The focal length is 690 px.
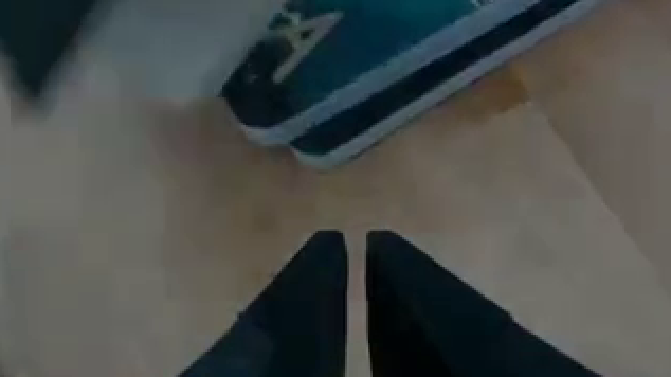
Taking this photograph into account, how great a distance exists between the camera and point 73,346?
8.09 inches

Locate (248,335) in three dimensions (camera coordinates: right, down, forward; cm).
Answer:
(-0.9, 1.5, 7.0)

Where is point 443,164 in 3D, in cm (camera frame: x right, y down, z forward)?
(3.1, -0.7, 20.6)

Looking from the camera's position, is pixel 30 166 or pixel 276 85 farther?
pixel 30 166

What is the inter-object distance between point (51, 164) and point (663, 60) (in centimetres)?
19.9

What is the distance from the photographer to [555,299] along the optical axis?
18.5cm

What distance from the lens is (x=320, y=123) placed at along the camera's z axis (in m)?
0.199

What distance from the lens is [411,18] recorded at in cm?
19.3

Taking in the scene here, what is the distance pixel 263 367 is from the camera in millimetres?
64

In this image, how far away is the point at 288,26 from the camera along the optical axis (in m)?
0.200

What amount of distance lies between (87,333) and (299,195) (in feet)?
0.251

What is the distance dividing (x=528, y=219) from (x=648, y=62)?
2.40 inches

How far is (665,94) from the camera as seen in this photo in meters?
0.201

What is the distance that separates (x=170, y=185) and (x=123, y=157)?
0.022m

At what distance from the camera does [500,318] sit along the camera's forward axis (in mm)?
77

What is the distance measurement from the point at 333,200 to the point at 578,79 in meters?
0.081

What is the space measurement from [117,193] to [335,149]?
0.076 m

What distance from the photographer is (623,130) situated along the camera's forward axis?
0.199 m

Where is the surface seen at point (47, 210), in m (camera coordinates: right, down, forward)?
(-0.098, 0.007, 0.226)
